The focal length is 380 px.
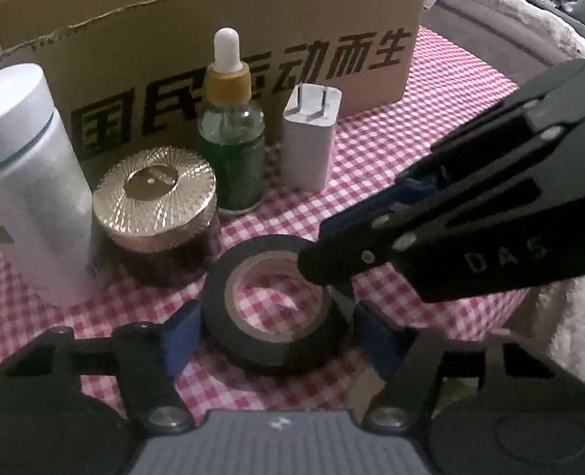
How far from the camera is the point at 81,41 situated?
127 millimetres

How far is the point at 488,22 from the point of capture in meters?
0.54

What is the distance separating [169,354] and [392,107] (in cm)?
25.9

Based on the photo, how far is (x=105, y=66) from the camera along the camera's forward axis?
14.2 centimetres

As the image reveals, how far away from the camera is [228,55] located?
0.14 meters

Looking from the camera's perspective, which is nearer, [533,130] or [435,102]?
[533,130]

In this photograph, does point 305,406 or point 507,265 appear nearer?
point 507,265

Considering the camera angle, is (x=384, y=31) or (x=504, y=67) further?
(x=504, y=67)

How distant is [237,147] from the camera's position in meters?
0.17

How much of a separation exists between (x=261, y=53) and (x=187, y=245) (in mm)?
111

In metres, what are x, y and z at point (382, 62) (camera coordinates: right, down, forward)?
(0.066, -0.126, 0.248)

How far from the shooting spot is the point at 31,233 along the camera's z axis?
0.12 m

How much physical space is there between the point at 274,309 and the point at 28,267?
113 millimetres

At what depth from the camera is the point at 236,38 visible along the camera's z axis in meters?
0.14

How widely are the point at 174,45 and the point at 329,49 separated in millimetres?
100

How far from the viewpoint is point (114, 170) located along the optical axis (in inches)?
6.36

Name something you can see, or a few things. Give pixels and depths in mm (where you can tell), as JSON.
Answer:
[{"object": "white cylindrical bottle", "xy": [14, 183], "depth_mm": 104}, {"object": "brown cardboard box", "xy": [162, 39], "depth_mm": 150}, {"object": "pink checked tablecloth", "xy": [402, 158]}]

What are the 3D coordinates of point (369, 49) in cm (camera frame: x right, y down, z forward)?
(5.3, -12.7, 23.0)
